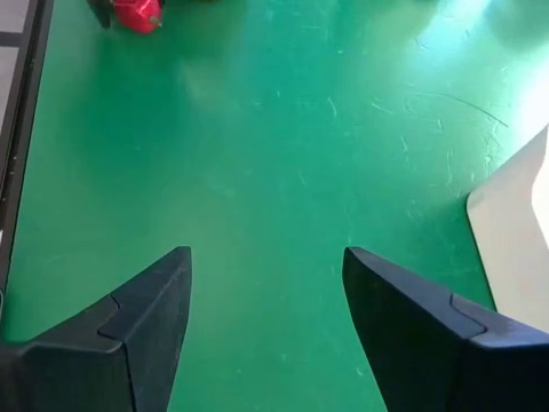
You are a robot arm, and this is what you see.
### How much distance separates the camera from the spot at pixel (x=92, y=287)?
It's about 0.212 m away.

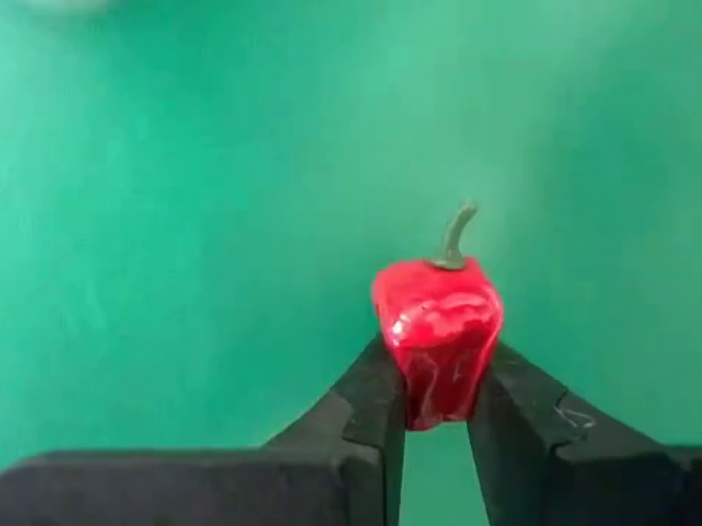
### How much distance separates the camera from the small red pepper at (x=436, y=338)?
It's about 0.084 m away.

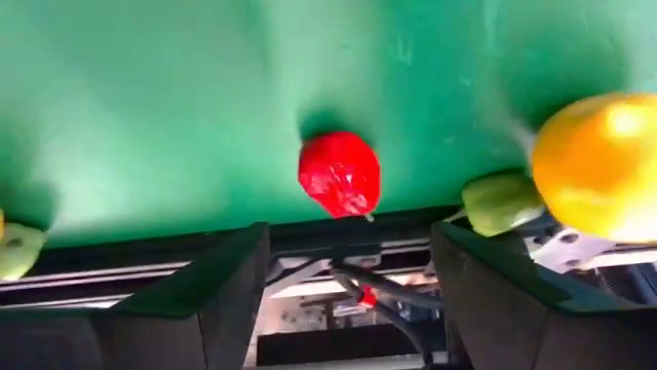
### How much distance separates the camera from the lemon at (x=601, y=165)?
It's about 0.108 m away.

